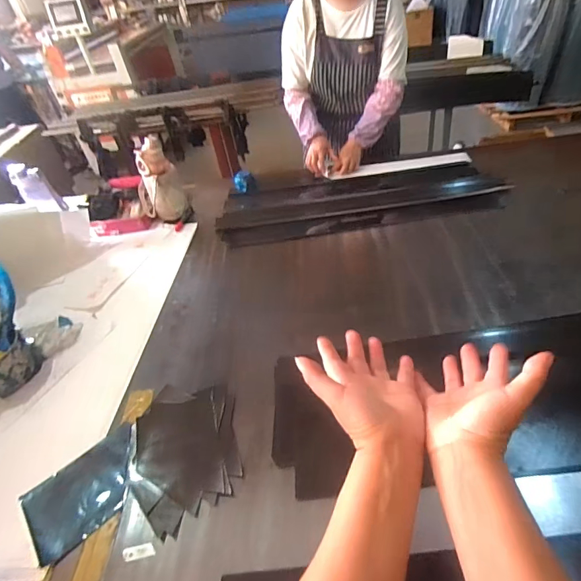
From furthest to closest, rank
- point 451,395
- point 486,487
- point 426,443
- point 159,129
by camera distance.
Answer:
point 159,129 > point 451,395 > point 426,443 > point 486,487

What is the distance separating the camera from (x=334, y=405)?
35.4cm

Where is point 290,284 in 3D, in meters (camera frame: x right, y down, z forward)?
(0.003, -0.014, 0.993)

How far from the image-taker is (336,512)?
0.32 m

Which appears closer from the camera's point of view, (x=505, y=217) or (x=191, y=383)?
(x=191, y=383)

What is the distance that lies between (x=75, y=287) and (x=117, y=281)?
112 mm

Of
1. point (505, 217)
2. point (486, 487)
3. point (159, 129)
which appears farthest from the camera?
point (159, 129)

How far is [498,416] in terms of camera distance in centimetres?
30.6

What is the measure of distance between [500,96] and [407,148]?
2.422ft

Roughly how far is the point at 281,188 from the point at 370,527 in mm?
1360

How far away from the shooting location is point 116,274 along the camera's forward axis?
1.17 meters

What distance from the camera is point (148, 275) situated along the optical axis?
1.16m

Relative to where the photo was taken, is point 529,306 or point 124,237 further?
point 124,237

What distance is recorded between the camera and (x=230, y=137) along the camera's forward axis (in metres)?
2.42

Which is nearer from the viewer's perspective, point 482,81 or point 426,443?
point 426,443

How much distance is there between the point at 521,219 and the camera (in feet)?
3.45

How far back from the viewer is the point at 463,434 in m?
0.31

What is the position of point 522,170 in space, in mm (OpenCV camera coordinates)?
(702, -363, 1147)

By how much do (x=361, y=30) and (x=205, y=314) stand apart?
1.04 m

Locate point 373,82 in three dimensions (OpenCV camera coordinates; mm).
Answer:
(289, -713, 1350)

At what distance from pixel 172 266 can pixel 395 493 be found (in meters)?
0.99

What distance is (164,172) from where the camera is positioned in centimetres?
127.9

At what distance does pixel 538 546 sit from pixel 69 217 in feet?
4.48
